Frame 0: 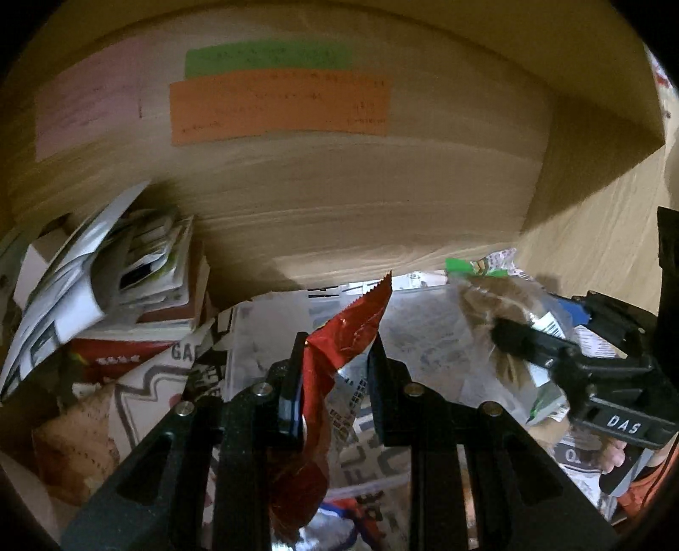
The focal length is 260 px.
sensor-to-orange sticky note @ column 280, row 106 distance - 0.192 metres.
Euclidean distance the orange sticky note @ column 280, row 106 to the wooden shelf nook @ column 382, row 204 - 0.155 metres.
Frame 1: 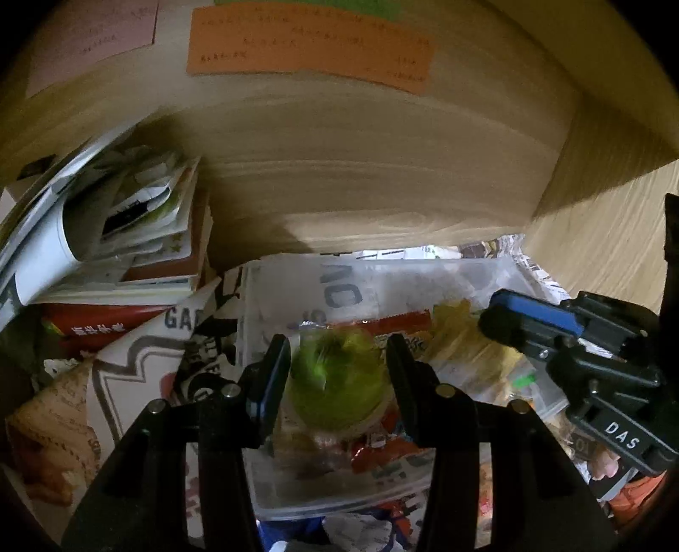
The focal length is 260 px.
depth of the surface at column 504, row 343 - 0.107 metres.
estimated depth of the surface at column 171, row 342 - 0.125 metres.
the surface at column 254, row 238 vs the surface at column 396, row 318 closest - The surface at column 396, row 318.
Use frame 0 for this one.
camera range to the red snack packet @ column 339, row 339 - 0.101 metres.
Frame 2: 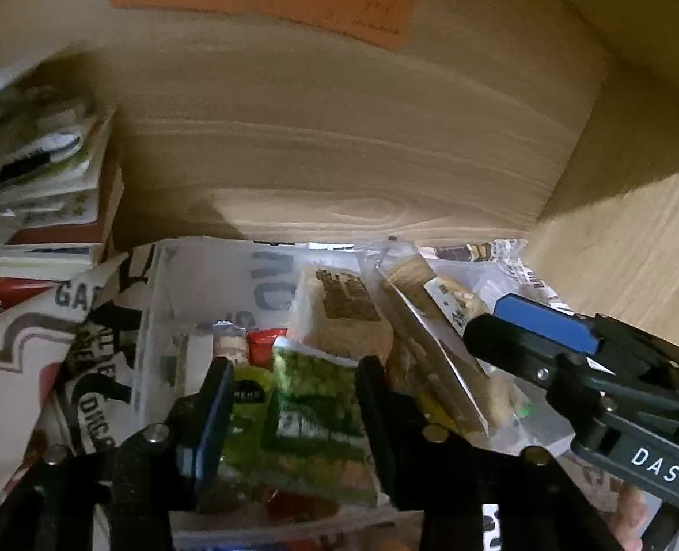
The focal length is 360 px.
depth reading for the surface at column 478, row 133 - 0.317 metres.
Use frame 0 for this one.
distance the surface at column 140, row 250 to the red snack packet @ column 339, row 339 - 0.158 metres.
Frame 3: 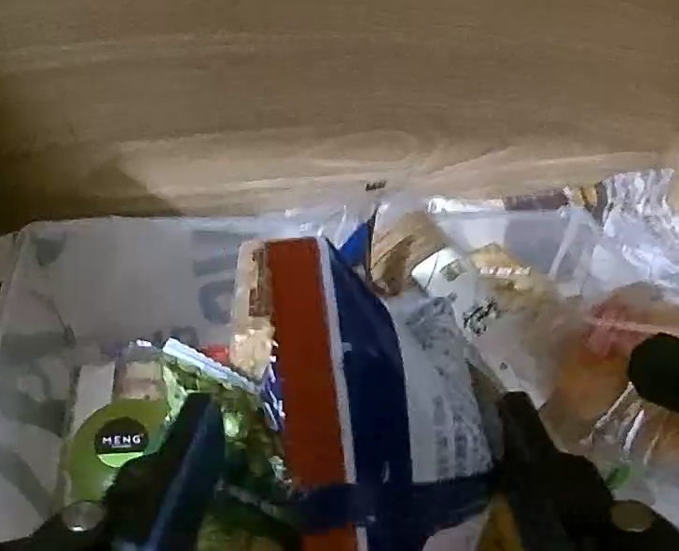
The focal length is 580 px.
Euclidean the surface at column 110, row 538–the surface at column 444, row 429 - 0.058 metres.
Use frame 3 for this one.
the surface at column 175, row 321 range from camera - 0.286 metres.
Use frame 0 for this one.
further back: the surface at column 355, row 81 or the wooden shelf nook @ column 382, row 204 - The wooden shelf nook @ column 382, row 204.
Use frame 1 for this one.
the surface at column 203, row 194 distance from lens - 0.179 metres.
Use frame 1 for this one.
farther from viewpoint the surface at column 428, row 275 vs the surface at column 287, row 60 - The surface at column 428, row 275.
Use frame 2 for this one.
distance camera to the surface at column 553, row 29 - 0.248 metres.
